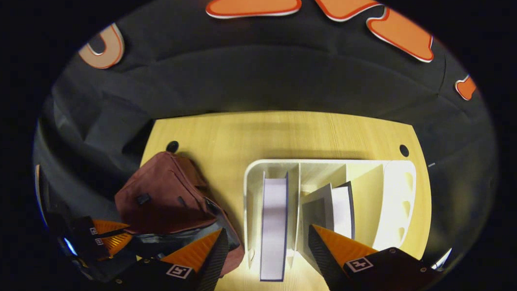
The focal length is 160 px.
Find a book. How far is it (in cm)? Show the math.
Position in the image: (273, 219)
Opposite edges: (261, 226), (287, 227)
Span in the image = √((287 − 261)² + (227 − 226)²) = 26 px
Real span ≈ 2.9 cm
Distance = focal length × real span ÷ span in the image = 160 × 2.9 ÷ 26 = 17.8 cm
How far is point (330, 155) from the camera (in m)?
0.431
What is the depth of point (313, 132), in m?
0.462
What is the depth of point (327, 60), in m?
0.207
